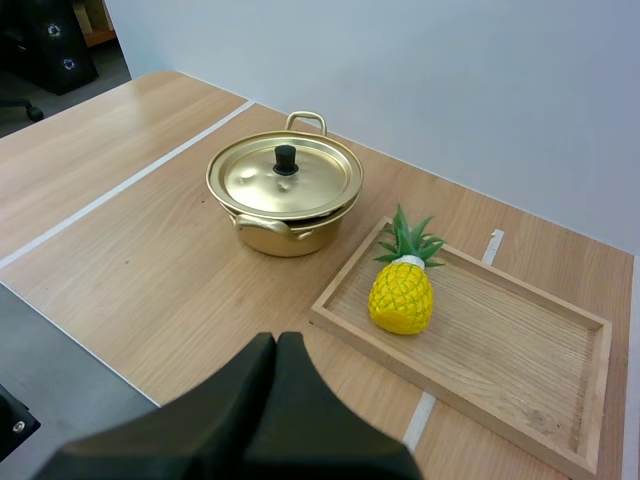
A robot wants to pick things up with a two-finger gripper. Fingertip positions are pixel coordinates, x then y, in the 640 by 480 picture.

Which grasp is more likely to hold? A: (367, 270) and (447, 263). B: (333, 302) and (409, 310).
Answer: A

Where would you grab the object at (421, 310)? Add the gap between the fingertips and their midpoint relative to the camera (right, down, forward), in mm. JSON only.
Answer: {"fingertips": [[359, 274], [437, 281]], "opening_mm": 79, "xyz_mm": [74, 35, 391]}

